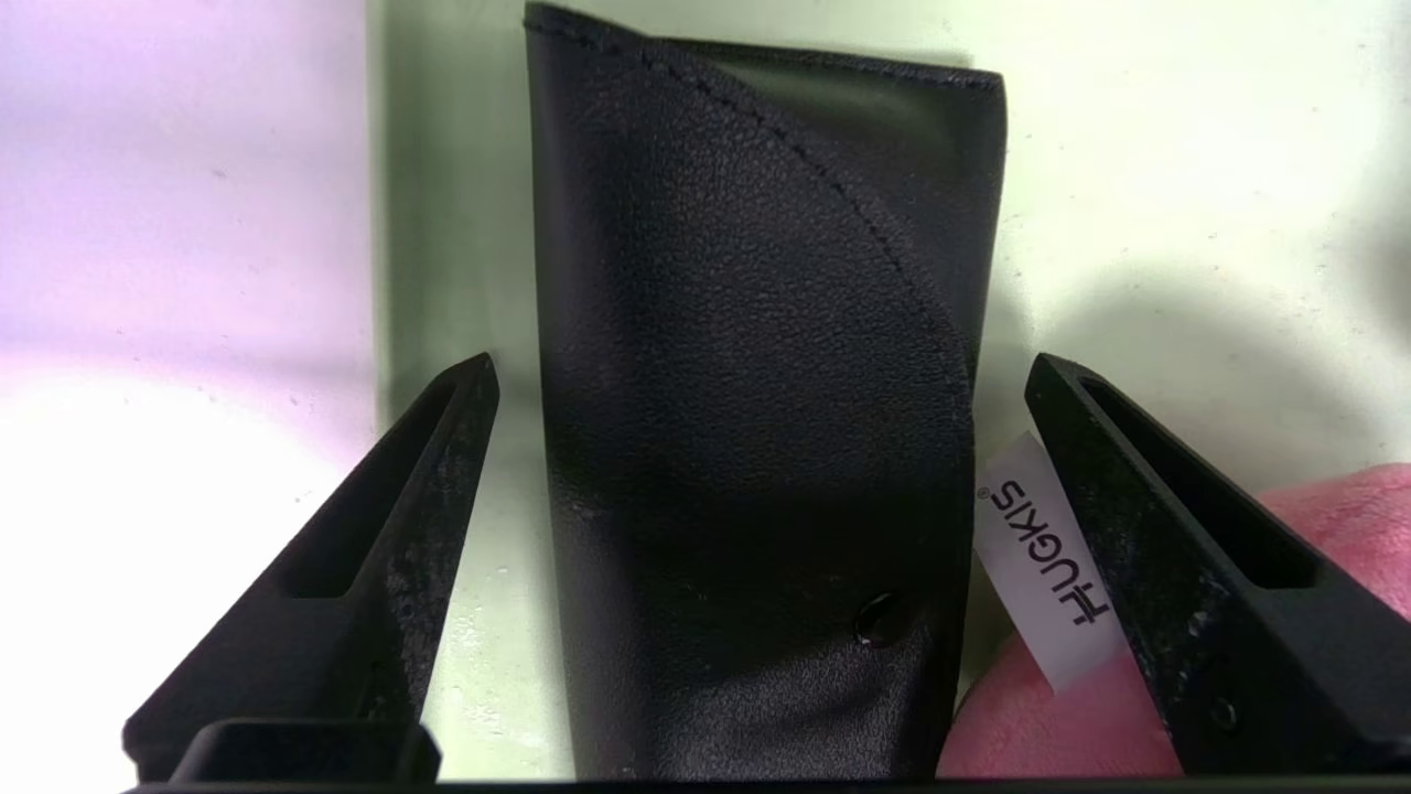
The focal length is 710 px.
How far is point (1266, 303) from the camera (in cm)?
13.1
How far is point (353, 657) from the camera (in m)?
0.070
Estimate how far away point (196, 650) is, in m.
0.068
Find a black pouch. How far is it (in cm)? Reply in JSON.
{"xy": [766, 180], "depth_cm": 8.8}
